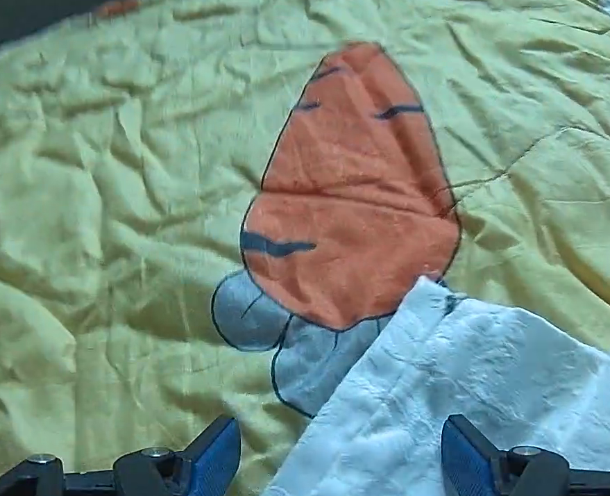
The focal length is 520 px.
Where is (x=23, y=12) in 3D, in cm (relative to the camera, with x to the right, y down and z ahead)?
(-68.4, -58.3, 102.6)

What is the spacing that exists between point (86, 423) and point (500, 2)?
12.41 inches

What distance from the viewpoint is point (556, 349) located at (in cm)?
12.6

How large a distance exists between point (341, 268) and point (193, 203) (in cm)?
7.4

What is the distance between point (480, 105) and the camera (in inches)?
8.81

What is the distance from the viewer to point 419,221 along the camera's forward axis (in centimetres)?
18.8

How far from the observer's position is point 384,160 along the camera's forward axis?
0.692 ft

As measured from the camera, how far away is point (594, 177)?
19.1 centimetres

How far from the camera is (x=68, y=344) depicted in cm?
18.3

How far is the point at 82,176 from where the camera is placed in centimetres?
24.5

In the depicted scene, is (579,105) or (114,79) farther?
(114,79)

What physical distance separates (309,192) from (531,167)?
0.091m

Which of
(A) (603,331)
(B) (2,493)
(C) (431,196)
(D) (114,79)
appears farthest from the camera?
(D) (114,79)

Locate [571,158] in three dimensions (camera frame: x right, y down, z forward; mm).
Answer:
(112, -41, 197)

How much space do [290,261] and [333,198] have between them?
0.108ft

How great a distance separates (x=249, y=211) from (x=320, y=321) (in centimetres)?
6.0

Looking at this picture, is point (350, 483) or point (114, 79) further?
point (114, 79)

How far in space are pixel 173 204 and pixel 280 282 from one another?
68 mm

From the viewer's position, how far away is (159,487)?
0.251ft

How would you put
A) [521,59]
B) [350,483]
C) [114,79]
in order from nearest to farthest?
1. [350,483]
2. [521,59]
3. [114,79]

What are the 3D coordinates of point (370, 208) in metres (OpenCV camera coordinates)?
(0.025, -0.015, 0.195)

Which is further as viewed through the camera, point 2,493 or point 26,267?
point 26,267

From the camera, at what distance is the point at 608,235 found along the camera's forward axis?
0.178 metres
